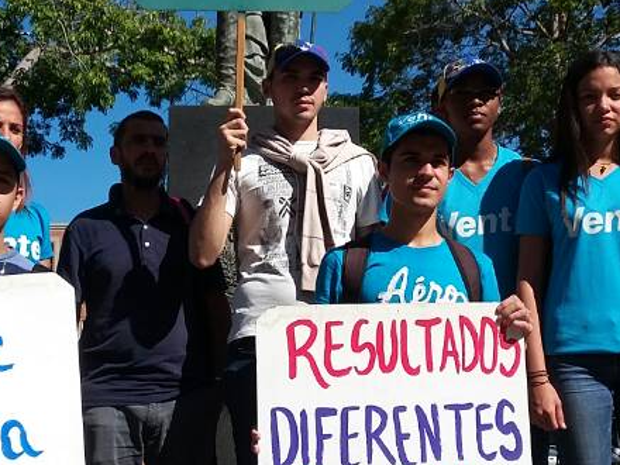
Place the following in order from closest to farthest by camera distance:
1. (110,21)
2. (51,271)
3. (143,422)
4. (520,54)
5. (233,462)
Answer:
(51,271)
(143,422)
(233,462)
(110,21)
(520,54)

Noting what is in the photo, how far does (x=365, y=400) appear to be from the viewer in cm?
322

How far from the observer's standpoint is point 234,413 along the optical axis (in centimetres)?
387

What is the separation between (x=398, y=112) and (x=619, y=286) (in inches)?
832

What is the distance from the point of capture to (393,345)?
10.6ft

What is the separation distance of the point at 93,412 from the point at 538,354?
4.23 ft

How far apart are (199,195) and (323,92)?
2157 millimetres

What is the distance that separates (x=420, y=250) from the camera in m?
3.47

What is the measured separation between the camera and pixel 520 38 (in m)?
24.9

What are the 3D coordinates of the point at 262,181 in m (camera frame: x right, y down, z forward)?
(-0.15, -0.16, 4.03)

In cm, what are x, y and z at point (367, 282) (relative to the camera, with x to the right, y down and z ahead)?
(15, 13, 342)

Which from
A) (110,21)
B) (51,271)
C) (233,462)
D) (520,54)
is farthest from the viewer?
(520,54)

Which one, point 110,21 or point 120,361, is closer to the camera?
point 120,361

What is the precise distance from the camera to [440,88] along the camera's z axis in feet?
13.5

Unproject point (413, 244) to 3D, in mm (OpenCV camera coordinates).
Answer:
(281, 32, 3489)

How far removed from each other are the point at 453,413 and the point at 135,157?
139cm

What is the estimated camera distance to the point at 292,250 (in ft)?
13.0

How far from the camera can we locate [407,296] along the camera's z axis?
3.42 metres

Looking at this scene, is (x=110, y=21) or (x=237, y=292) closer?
(x=237, y=292)

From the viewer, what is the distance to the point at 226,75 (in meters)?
7.41

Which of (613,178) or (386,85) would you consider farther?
(386,85)

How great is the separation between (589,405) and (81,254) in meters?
1.57

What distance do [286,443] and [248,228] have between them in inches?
39.5
